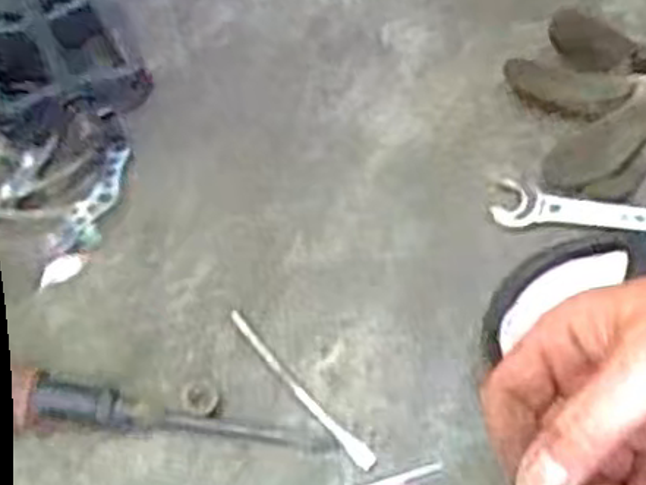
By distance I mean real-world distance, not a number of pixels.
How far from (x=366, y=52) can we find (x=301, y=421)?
231mm

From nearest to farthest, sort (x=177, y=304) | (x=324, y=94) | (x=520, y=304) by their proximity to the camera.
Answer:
(x=520, y=304) < (x=177, y=304) < (x=324, y=94)

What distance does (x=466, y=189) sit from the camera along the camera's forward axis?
0.538m

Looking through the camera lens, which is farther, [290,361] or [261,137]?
[261,137]

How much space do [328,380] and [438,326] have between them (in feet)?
0.204

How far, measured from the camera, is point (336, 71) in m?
0.586

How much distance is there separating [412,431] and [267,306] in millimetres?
100

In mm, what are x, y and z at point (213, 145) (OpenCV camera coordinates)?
(-63, -55, 563)

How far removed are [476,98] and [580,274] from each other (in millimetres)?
151

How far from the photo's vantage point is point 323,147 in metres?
0.562

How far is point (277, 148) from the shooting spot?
0.562m

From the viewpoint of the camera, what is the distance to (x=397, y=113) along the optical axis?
0.573 metres

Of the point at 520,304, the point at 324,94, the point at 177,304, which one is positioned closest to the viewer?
the point at 520,304

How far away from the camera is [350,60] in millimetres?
588

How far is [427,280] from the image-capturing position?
1.686ft

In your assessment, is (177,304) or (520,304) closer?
(520,304)

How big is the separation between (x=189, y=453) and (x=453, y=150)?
0.221 m

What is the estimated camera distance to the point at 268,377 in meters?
0.493

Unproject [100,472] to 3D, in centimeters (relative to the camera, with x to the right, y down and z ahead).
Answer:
(-10.5, 10.8, 47.8)

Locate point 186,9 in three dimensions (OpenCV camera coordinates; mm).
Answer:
(-84, -144, 606)

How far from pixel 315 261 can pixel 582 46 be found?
0.654 ft

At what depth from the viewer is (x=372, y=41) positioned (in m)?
0.592

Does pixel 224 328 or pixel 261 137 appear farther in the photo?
pixel 261 137
